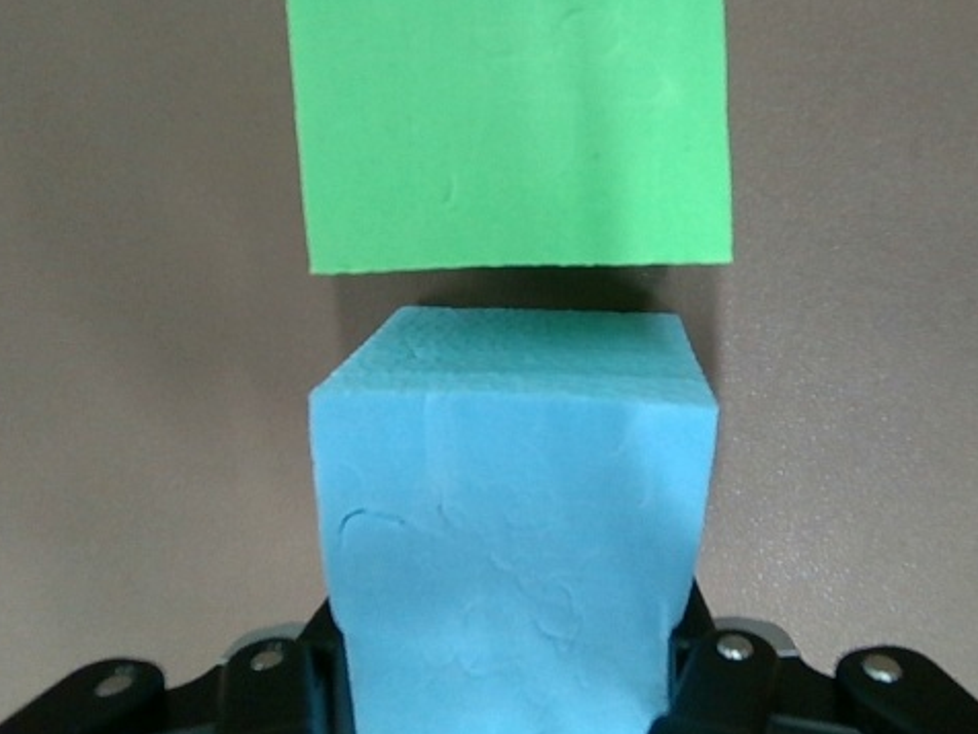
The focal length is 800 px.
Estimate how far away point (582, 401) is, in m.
0.109
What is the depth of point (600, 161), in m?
0.107
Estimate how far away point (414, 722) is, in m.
0.119
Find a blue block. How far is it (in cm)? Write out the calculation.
Position in the image: (512, 459)
Endpoints: (320, 536), (696, 544)
Apparent size = sqrt((696 - 320)**2 + (544 - 536)**2) = 376 px
True size ~ 5.4 cm
Depth = focal length * true size / apparent size = 800 * 5.4 / 376 = 11.5 cm
